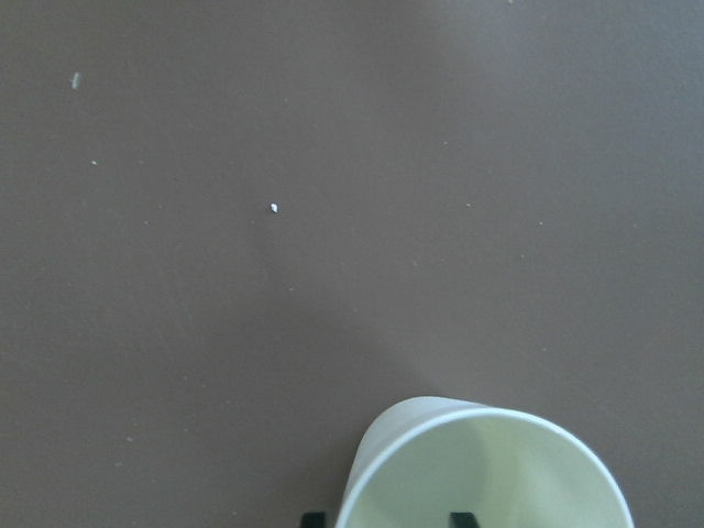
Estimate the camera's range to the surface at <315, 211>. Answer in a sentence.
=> The camera sees the surface at <315, 211> at a depth of 21.4 centimeters.
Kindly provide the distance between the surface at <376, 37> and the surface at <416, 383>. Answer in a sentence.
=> The distance from the surface at <376, 37> to the surface at <416, 383> is 14.9 centimeters.
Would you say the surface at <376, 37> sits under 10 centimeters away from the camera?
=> No
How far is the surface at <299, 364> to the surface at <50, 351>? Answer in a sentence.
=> From the surface at <299, 364> to the surface at <50, 351> it is 10.0 centimeters.
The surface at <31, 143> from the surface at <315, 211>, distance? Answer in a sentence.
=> Between the surface at <31, 143> and the surface at <315, 211>, the distance is 12.1 centimeters.
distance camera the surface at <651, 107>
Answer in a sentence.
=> The estimated depth of the surface at <651, 107> from the camera is 22.5 centimeters.
